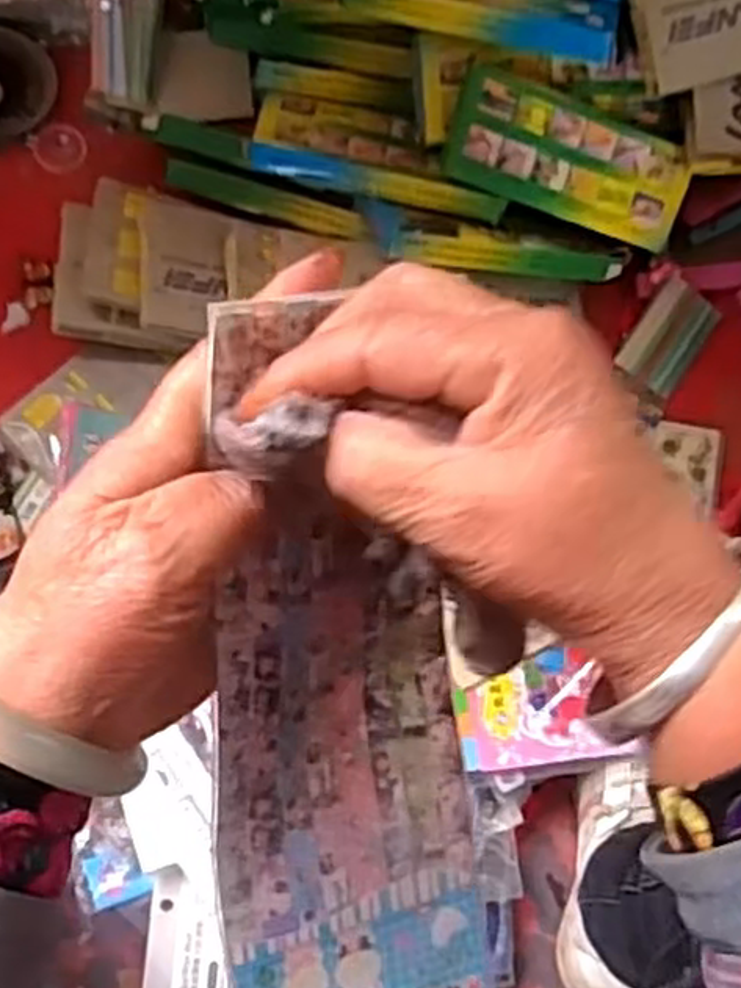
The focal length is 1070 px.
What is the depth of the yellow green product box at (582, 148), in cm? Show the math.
Endpoints: (453, 111), (683, 201)
Actual size ≈ 17.3 cm
Size in the image = √((683 - 453)² + (201 - 111)²) = 247 px
Distance = focal length × actual size / size in the image = 1070 × 17.3 / 247 = 74.9 cm
